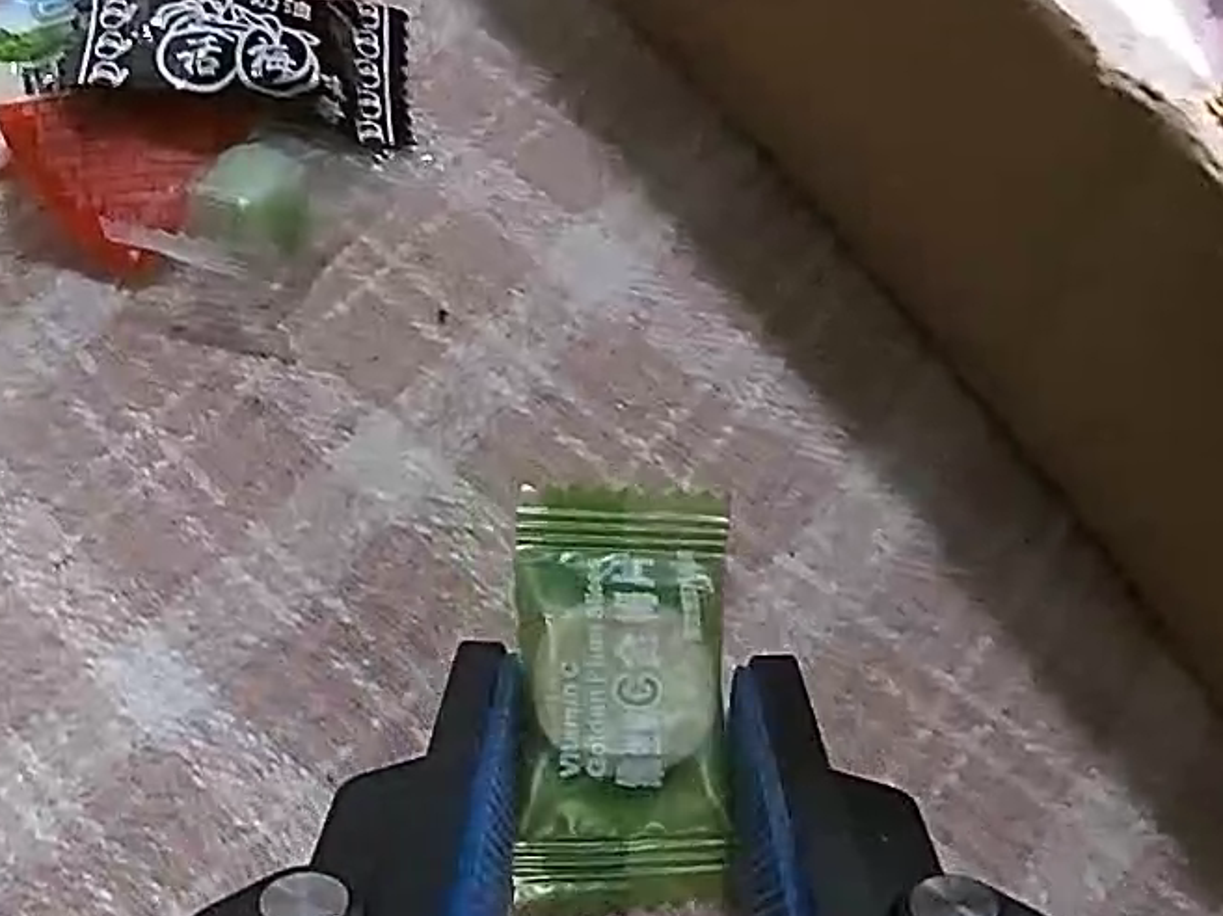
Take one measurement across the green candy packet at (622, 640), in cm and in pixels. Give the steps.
Physical size ≈ 4.8 cm
Edge pixels: (622, 488), (622, 909)
Size in pixels = 909 - 488 = 421 px
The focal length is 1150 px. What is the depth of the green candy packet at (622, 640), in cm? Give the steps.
Distance = focal length * physical size / size in pixels = 1150 * 4.8 / 421 = 13.1 cm
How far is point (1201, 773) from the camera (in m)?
0.126
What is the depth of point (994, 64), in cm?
10.5
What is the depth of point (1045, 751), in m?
0.127
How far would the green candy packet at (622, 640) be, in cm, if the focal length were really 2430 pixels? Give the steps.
Distance = focal length * physical size / size in pixels = 2430 * 4.8 / 421 = 27.7 cm
